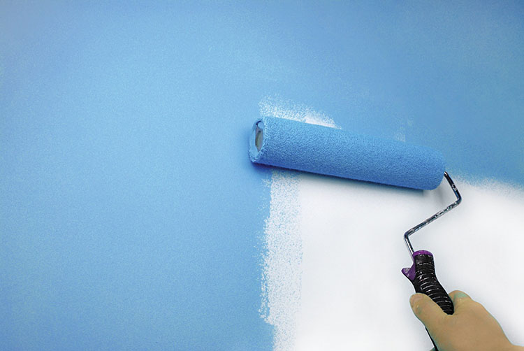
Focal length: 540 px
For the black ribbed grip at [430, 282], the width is 2.6 cm.
